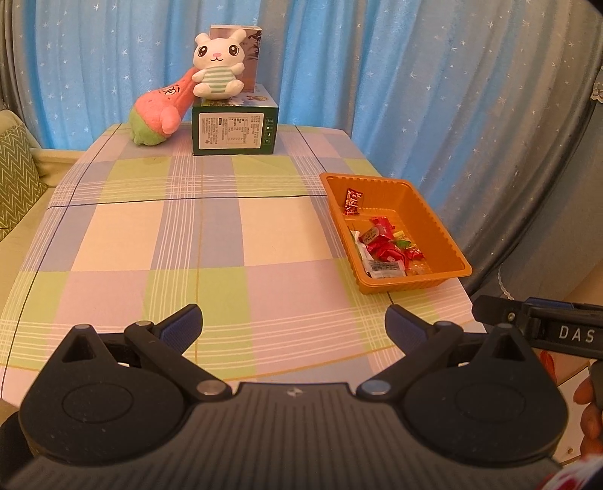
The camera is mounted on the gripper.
Less than 81 cm between the lens and the surface at (414, 281)? Answer in JSON. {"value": true}
Between the surface at (71, 353) and the surface at (357, 193), which is at greater depth? Answer in JSON. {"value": "surface at (357, 193)"}
Can you tell me whether the surface at (95, 244) or the surface at (232, 109) is closer to the camera? Answer in JSON. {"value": "surface at (95, 244)"}
I want to know how far the surface at (56, 276) is from the camera. In cm, please. Answer in JSON. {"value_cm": 33.7}
